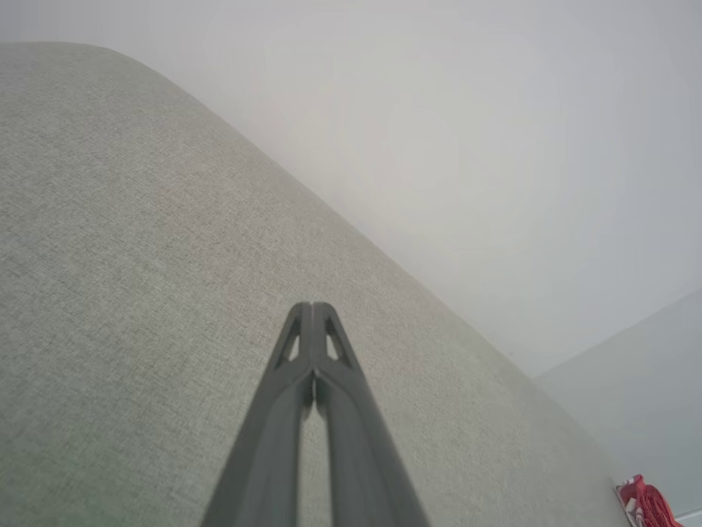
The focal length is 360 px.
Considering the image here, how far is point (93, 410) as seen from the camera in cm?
14.3

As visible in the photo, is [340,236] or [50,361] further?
[340,236]

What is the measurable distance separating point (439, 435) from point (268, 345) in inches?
5.63

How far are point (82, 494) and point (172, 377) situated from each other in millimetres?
57

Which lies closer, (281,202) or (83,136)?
(83,136)

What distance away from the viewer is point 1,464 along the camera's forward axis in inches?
4.56

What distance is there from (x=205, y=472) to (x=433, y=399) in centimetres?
17.9

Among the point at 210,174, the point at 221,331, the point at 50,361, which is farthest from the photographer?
the point at 210,174

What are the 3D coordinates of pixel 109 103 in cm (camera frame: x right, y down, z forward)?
(-19.6, -13.0, 26.7)

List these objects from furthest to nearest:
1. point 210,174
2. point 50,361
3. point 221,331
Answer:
point 210,174, point 221,331, point 50,361

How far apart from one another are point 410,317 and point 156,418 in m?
0.226

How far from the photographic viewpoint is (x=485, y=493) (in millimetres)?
261

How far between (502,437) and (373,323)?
14.8 centimetres

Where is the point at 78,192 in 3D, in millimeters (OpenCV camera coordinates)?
(-163, -42, 197)

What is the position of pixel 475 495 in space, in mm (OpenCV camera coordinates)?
(85, 159, 254)

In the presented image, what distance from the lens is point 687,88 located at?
44.7 centimetres

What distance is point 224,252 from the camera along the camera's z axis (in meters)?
0.238

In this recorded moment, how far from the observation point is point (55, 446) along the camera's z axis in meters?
0.129

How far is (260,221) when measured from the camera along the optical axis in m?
0.283

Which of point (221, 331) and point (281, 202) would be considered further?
point (281, 202)

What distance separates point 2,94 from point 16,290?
0.163 meters

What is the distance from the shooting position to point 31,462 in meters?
0.122

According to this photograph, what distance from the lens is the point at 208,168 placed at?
288 millimetres
